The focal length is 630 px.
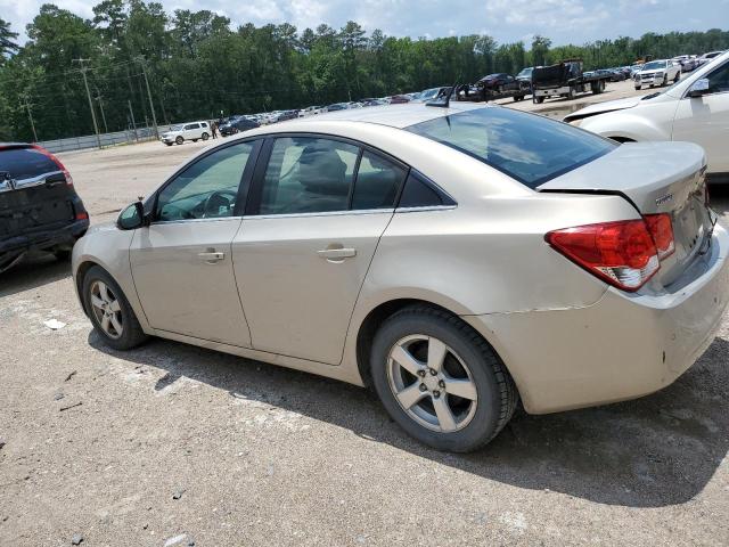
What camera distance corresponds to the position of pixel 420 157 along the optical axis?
295 centimetres

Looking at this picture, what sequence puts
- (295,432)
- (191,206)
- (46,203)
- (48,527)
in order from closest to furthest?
(48,527)
(295,432)
(191,206)
(46,203)

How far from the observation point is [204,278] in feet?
12.4

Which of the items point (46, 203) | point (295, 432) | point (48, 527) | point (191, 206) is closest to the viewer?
point (48, 527)

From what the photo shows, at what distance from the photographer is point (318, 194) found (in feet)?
10.9

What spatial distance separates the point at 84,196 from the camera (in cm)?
1653

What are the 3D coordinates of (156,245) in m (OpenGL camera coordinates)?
(-1.35, 0.18, -4.07)

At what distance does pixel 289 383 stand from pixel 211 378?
585 mm

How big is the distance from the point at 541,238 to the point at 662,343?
622mm

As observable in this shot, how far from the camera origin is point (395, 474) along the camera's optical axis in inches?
115

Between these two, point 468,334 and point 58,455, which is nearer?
point 468,334

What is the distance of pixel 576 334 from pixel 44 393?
360 centimetres

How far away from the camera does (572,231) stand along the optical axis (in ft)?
8.09

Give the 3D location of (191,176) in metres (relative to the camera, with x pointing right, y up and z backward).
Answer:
(-1.12, 0.63, -4.09)

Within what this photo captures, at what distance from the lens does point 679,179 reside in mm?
2760

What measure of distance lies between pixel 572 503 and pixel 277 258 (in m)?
1.83

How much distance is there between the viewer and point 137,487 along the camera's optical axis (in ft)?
10.2

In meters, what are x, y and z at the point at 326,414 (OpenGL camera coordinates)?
(-0.22, -0.80, -3.57)

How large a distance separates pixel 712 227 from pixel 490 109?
4.56 feet

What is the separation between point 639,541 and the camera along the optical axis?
2318 millimetres

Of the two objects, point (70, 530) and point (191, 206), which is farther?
point (191, 206)

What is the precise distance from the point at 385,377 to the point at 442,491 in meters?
0.60

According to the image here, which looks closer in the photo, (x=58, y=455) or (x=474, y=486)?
(x=474, y=486)
